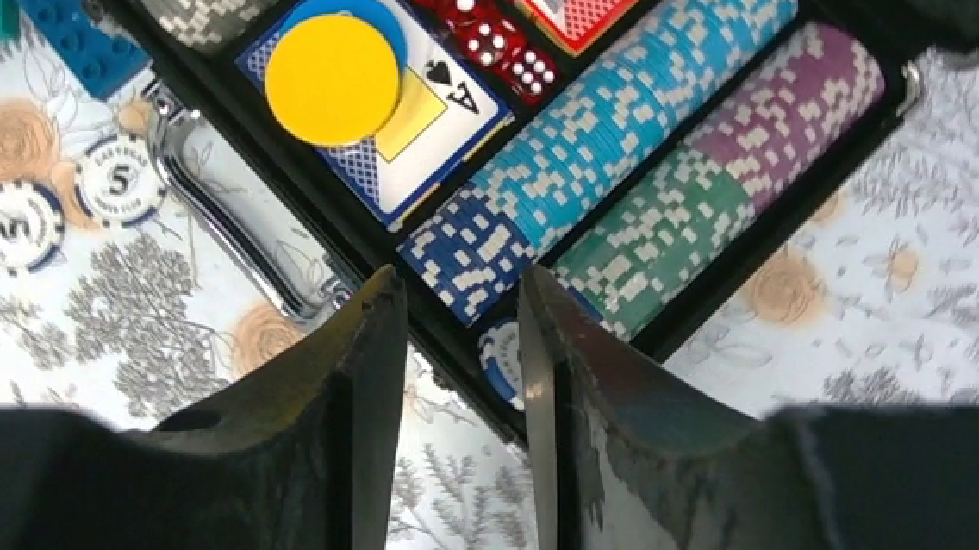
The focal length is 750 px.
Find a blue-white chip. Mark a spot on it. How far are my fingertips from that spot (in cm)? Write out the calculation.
Where the fingertips would meet: at (461, 281), depth ≈ 14.9 cm
Blue-white chip: at (19, 225), depth ≈ 31.4 cm
Forward = object depth − fingertip depth = 31.4 − 14.9 = 16.5 cm
Right of the fingertips ≈ -18.8 cm
Down from the fingertips ≈ -0.3 cm
Straight-line distance = √(forward² + right² + down²) = √(16.5² + (-18.8)² + (-0.3)²) = 25.0 cm
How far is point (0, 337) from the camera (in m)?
0.312
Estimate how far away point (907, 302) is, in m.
0.301
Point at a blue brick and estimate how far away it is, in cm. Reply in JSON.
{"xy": [106, 59], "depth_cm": 31.1}
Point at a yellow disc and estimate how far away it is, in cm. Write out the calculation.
Pixel: (333, 81)
Opposite edges: (266, 80), (399, 80)
Size in pixels = 399 − 266 = 133 px
Real size ≈ 5.0 cm
Depth = focal length × real size ÷ size in pixels = 750 × 5.0 ÷ 133 = 28.2 cm
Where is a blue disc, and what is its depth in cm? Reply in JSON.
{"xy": [354, 4], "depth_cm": 28.7}
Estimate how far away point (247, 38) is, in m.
0.295
